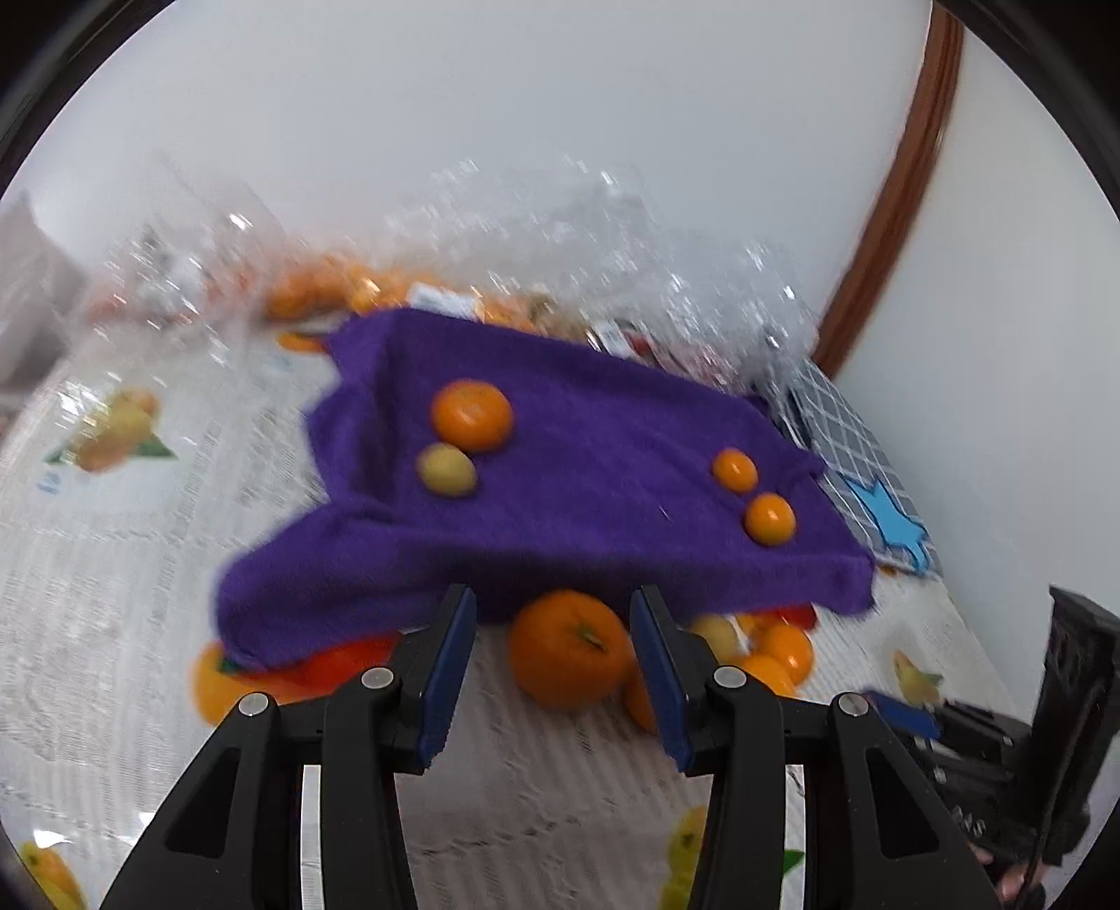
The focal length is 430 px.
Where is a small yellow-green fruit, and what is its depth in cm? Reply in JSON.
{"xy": [446, 469], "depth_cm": 18.7}
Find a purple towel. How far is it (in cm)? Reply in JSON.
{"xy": [580, 477], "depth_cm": 24.9}
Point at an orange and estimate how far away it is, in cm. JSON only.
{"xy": [569, 651], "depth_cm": 12.9}
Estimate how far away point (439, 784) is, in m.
0.11
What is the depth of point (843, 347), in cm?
61.5
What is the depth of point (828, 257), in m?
0.54
